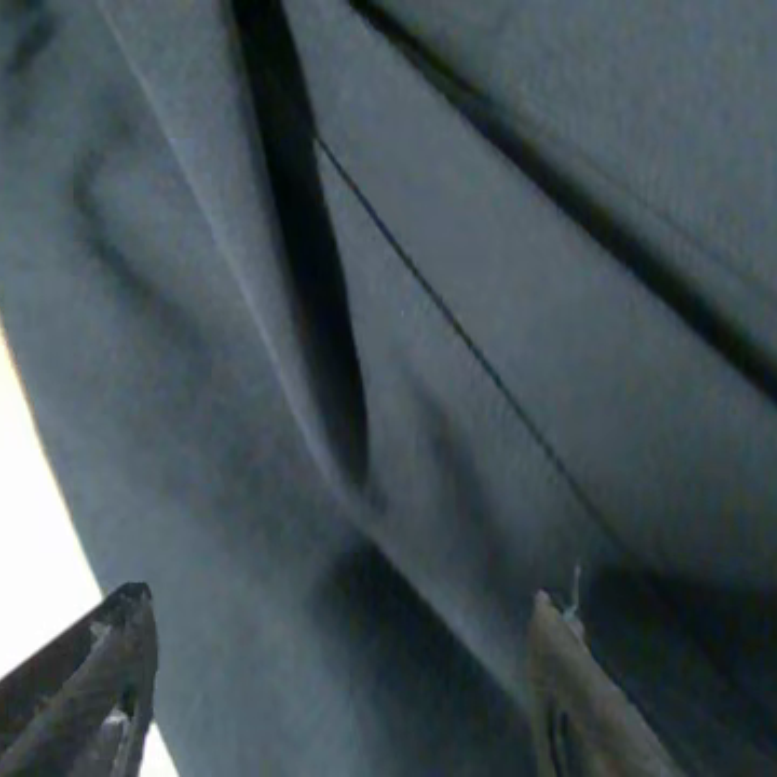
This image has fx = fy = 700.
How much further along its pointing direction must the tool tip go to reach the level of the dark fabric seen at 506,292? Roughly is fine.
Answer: 5 cm
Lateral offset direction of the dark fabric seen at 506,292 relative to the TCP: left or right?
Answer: Right
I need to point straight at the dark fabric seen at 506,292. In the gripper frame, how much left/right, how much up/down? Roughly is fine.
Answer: Right 3 cm and up 3 cm
